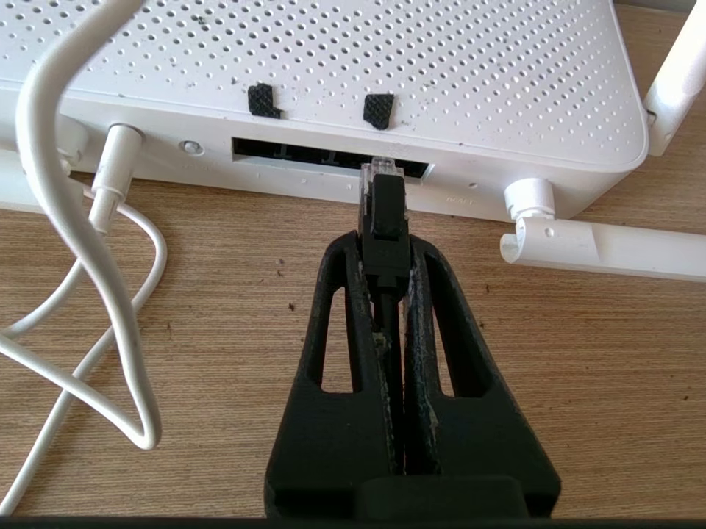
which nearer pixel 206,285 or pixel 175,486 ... pixel 175,486
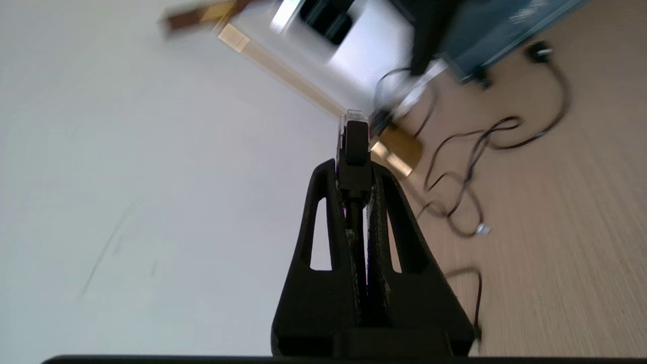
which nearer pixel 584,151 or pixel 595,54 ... pixel 584,151
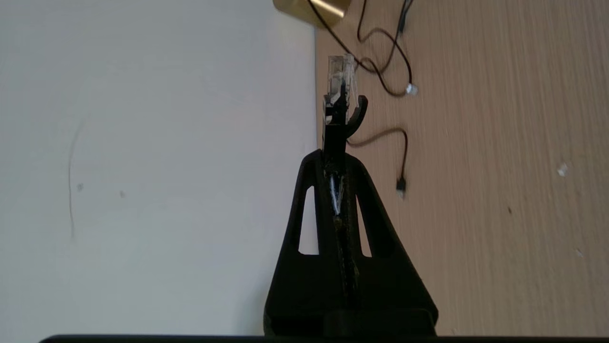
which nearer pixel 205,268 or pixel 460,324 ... pixel 460,324
